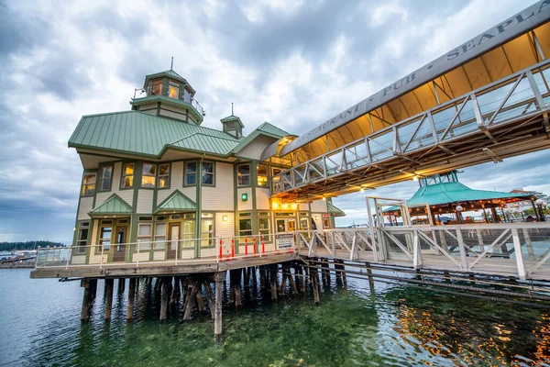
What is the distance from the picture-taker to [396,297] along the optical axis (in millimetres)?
13711

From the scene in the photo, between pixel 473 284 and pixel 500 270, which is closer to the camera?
pixel 500 270

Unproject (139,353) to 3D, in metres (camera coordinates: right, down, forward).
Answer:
(-5.18, 6.52, 8.30)

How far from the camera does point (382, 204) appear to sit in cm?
984

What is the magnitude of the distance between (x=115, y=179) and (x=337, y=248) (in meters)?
15.4

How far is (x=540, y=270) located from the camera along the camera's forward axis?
5.45m

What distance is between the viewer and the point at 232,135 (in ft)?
74.6

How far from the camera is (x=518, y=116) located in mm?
6070

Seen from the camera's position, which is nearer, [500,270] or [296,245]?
[500,270]

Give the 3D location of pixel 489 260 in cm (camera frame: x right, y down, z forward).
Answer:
(656, 234, 661)

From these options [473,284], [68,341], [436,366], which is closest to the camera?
[436,366]

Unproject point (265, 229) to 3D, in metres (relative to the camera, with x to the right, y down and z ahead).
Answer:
(-0.69, 3.34, 15.62)

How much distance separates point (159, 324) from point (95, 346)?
98.9 inches

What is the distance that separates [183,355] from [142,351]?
5.98 ft

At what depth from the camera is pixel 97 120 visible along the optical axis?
47.7ft

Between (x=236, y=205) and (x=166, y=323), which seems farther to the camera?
(x=236, y=205)

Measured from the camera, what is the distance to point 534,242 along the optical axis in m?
5.65

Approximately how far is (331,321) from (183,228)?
10161 mm

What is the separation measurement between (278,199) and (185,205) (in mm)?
6599

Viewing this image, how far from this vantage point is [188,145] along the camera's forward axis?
1399cm

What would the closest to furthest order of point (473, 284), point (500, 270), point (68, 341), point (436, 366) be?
1. point (500, 270)
2. point (436, 366)
3. point (68, 341)
4. point (473, 284)

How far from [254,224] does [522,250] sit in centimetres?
1250

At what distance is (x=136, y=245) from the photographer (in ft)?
42.4
